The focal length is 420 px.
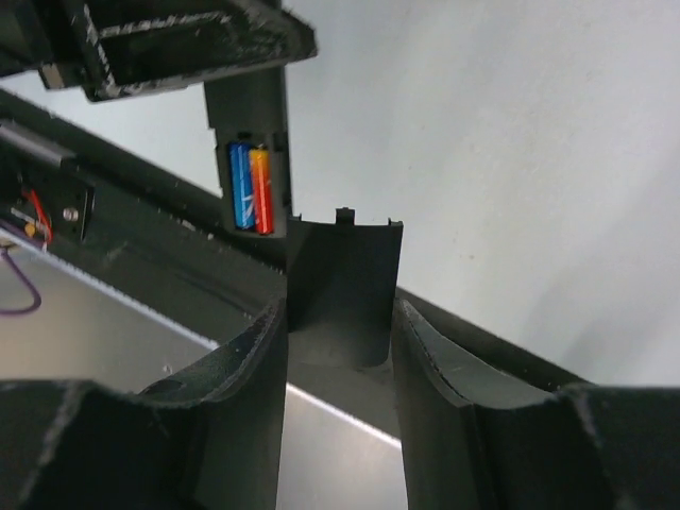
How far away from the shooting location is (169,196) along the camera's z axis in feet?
1.350

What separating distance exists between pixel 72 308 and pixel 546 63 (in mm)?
549

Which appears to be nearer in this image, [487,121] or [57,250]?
[487,121]

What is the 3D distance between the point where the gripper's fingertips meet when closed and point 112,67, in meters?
0.134

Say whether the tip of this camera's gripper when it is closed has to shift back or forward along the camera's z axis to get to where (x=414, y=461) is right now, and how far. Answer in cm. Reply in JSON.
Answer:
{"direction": "back", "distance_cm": 5.6}

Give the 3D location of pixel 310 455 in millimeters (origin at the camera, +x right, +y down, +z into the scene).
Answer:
(-40, 233, 489)

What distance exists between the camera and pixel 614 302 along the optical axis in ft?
1.102

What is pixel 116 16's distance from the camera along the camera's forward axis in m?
0.159

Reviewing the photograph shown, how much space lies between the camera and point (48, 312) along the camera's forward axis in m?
0.510

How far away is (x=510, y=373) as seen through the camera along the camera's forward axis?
0.397 metres

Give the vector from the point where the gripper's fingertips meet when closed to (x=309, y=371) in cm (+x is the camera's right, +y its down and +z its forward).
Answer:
(-3.5, 10.2, 28.5)

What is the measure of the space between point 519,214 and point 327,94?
0.180 m

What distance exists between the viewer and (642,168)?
0.295 meters

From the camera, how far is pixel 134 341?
488 mm

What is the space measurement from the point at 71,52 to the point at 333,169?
8.46 inches

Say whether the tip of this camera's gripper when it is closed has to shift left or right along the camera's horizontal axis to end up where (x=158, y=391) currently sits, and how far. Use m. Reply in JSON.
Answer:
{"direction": "left", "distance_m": 0.029}

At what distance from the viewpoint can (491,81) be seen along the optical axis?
0.299m

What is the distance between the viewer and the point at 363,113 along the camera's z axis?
0.330m

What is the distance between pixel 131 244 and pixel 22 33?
30.6 cm

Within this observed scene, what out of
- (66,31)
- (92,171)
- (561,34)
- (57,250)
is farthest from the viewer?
(57,250)

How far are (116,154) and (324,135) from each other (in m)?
0.219

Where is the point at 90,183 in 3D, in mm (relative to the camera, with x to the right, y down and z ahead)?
(-258, -76, 418)

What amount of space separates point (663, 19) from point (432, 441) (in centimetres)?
32.3

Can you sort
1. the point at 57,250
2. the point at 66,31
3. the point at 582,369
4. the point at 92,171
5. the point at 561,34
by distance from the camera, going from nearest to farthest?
the point at 66,31 → the point at 561,34 → the point at 582,369 → the point at 92,171 → the point at 57,250

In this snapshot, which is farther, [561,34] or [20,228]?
[20,228]

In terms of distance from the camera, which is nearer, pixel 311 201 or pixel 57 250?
pixel 311 201

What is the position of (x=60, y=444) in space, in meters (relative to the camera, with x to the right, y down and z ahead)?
(-0.022, 0.015, 0.032)
